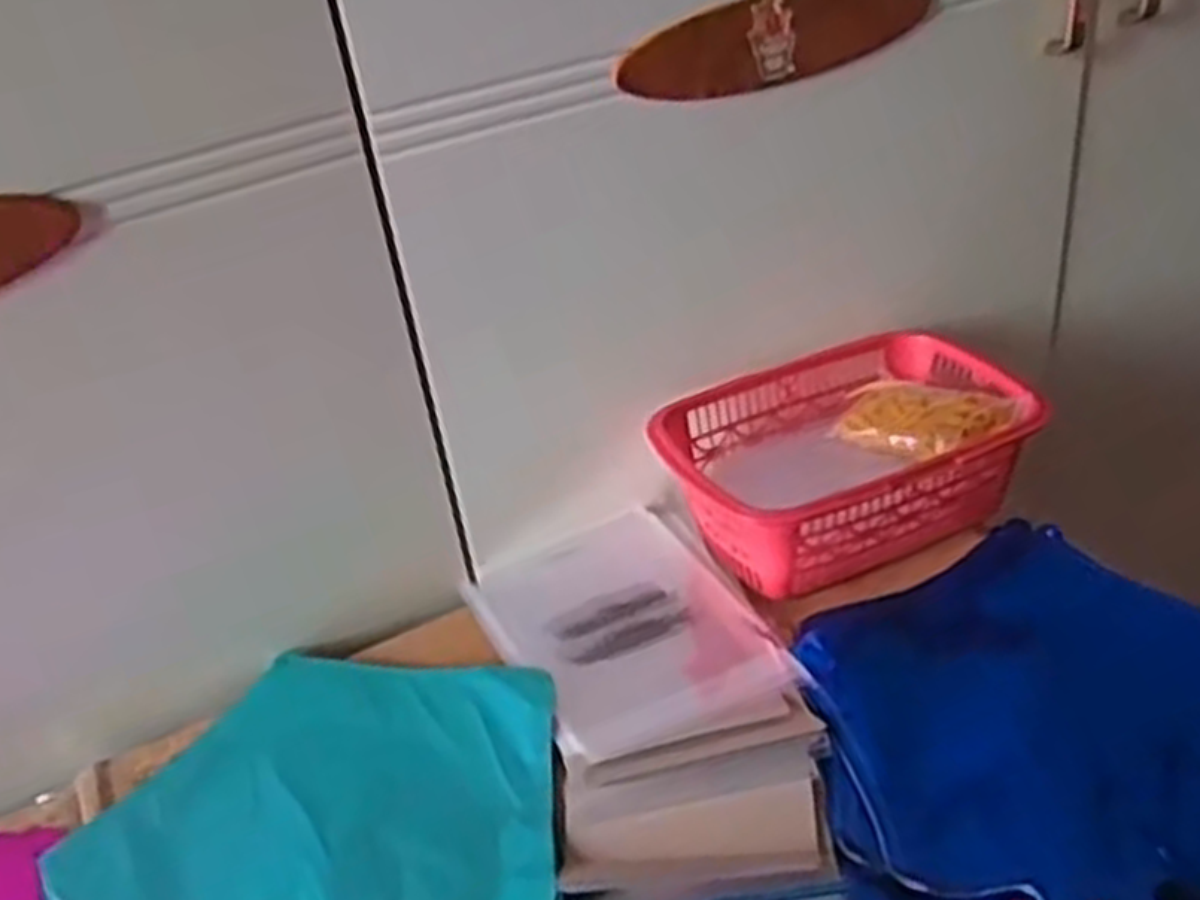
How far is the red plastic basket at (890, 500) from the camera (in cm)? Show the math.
Endpoints: (697, 526), (1043, 399)
Physical size ≈ 22.1 cm
Size in the image = sqrt((1043 - 697)^2 + (526 - 399)^2) = 369 px
Focal length ≈ 1200 px
Depth = focal length * physical size / size in the image = 1200 * 22.1 / 369 = 71.9 cm
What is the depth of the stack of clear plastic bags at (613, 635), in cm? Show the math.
Endpoints: (465, 589), (803, 675)
Physical size ≈ 19.5 cm
Size in the image = sqrt((803 - 465)^2 + (675 - 589)^2) = 349 px
Depth = focal length * physical size / size in the image = 1200 * 19.5 / 349 = 67.0 cm
